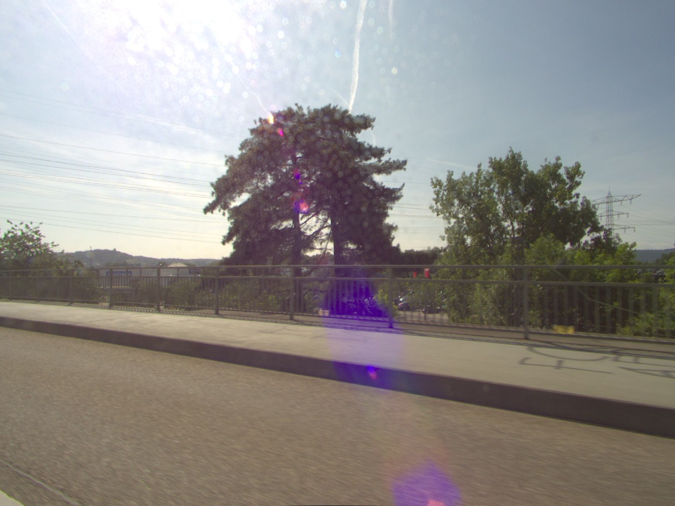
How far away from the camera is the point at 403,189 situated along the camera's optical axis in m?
20.9

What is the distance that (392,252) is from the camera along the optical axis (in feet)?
58.6

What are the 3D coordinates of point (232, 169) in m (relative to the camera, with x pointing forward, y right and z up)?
(15.99, -4.07, 3.11)

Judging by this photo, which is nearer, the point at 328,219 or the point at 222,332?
the point at 222,332

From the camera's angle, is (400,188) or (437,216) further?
(437,216)

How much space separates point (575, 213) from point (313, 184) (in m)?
29.5

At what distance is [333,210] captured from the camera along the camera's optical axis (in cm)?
1657

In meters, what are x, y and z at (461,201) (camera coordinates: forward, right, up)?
(41.59, 12.37, 4.90)

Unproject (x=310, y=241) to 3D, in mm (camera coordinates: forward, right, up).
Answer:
(19491, -1274, 493)

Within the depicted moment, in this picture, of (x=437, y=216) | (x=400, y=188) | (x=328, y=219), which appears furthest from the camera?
(x=437, y=216)

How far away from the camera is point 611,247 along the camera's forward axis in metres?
39.6

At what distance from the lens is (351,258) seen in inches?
869

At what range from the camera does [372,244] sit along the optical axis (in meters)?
17.7

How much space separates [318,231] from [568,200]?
2848cm

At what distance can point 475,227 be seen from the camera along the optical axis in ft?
133

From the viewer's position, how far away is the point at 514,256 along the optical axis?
22.6 meters

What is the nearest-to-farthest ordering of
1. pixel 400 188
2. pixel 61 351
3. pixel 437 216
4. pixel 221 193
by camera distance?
pixel 61 351 < pixel 221 193 < pixel 400 188 < pixel 437 216

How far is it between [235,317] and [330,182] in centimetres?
840

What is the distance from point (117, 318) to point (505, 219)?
4171 centimetres

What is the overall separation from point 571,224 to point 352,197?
27444 mm

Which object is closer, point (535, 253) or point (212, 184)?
point (212, 184)

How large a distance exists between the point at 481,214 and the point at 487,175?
426 centimetres

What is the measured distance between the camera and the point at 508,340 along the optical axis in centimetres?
698
